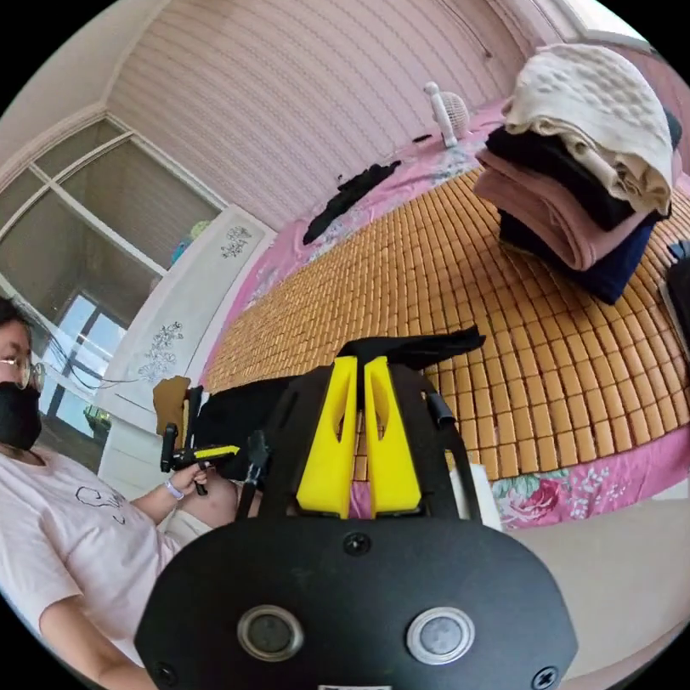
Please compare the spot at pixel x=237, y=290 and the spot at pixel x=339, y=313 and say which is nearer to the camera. spot at pixel x=339, y=313
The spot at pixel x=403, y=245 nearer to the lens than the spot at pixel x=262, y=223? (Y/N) Y
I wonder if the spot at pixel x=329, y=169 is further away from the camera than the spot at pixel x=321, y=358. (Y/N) Y
